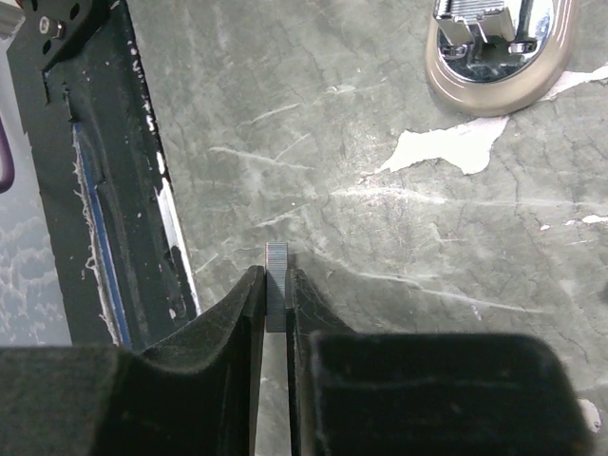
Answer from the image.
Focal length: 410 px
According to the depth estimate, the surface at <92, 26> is two hundred twenty-two millimetres from the camera.
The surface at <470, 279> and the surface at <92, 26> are two hundred thirty-one millimetres apart.
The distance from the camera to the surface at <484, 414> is thirty millimetres.
